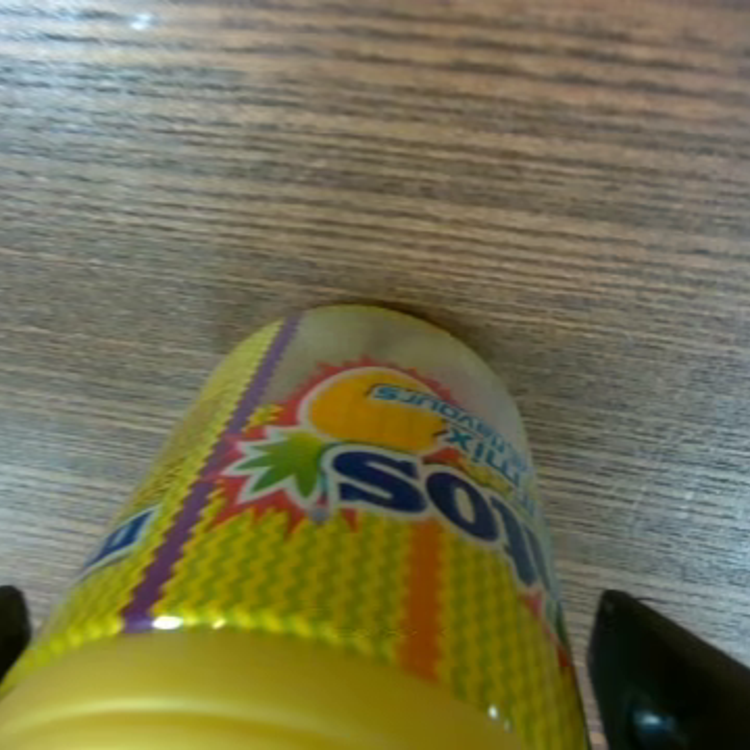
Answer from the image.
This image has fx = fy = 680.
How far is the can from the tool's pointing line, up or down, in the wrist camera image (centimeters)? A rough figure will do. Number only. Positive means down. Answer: -3
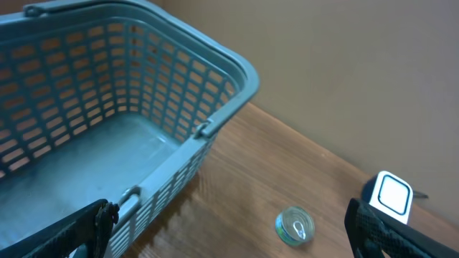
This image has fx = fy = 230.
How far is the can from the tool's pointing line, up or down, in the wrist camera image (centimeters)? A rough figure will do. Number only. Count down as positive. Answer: +32
